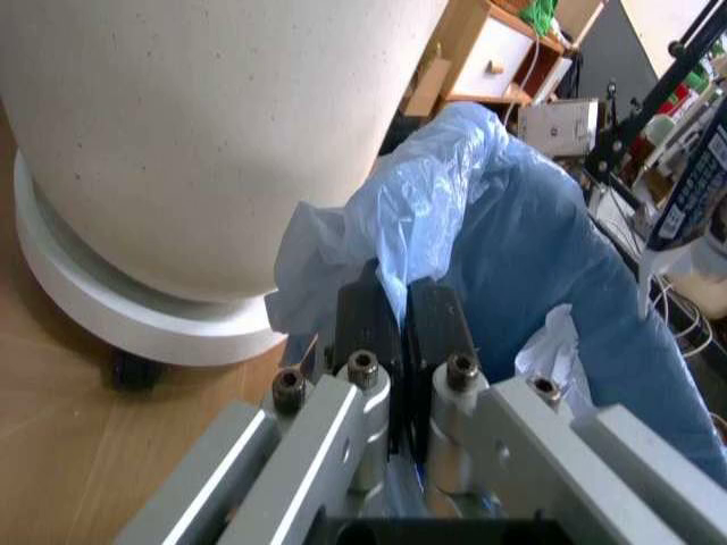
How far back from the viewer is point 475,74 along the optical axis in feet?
3.861

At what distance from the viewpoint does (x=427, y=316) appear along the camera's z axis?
4.28 inches

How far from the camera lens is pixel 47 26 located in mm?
247

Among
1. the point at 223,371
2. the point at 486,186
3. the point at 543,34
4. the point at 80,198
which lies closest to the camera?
the point at 486,186

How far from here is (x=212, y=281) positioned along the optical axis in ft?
1.208

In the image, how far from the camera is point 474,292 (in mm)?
229

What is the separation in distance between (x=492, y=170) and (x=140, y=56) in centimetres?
22.9

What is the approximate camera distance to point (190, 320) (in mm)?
403

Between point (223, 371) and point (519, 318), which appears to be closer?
point (519, 318)

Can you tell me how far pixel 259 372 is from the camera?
1.745ft

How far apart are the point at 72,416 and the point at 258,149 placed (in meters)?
0.320

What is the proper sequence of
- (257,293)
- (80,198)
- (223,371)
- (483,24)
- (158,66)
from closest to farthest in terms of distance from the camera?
(158,66) → (80,198) → (257,293) → (223,371) → (483,24)

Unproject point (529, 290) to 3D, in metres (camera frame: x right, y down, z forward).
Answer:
(0.105, 0.008, 0.228)

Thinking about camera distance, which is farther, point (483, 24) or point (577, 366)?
point (483, 24)

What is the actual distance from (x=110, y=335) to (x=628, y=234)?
169.6 cm

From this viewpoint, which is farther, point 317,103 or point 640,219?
point 640,219

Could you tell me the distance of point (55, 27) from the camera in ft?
0.807

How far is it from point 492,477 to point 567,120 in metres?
1.888

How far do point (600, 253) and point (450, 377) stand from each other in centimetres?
17.9

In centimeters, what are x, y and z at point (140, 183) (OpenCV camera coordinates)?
(-17.4, -5.3, 29.0)

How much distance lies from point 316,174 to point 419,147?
195 millimetres

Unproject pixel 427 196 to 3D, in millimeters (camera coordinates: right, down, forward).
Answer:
(24, -20, 130)

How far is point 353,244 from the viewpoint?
0.406 ft
